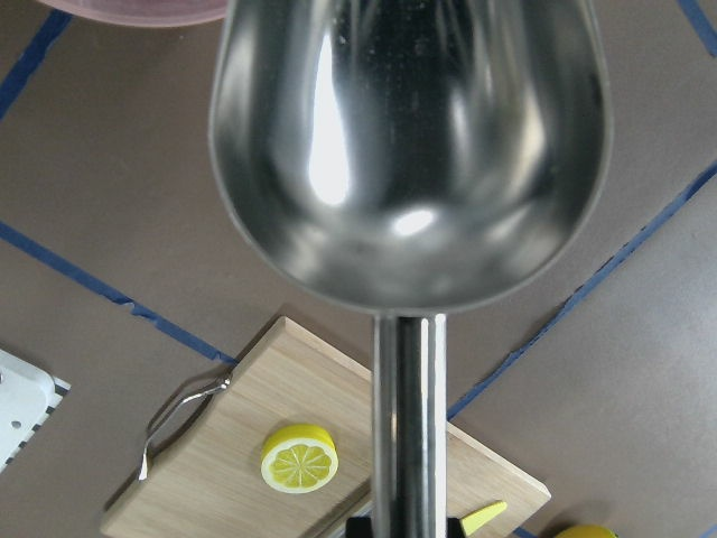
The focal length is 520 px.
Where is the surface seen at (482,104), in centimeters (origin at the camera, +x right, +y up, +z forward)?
(2.9, 3.9, 12.4)

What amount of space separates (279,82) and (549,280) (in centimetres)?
33.6

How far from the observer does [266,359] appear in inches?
14.74

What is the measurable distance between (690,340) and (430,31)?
0.46m

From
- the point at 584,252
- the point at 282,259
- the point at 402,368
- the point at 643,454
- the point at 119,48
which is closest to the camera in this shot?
the point at 402,368

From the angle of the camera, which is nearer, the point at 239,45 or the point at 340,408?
the point at 239,45

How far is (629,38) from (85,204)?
0.37 meters

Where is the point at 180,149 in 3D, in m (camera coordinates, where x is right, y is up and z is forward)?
(-0.110, 0.073, 0.320)

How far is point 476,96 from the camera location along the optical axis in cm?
12.4

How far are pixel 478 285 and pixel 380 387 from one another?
0.04m

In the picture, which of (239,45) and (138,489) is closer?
(239,45)

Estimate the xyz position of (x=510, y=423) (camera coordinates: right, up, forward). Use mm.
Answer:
(136, -141, 468)

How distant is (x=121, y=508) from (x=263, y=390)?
156 mm

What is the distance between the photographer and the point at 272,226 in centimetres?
12.8

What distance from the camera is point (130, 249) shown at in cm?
34.0

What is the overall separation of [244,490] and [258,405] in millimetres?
87

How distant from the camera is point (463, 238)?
12.2 centimetres

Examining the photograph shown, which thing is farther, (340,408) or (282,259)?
(340,408)

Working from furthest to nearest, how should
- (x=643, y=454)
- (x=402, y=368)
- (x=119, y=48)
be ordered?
(x=643, y=454)
(x=119, y=48)
(x=402, y=368)

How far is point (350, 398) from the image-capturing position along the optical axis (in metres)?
0.40

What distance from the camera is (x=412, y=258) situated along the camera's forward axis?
4.72 inches

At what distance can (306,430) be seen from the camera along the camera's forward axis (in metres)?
0.40

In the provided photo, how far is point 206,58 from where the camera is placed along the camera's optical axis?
301 millimetres
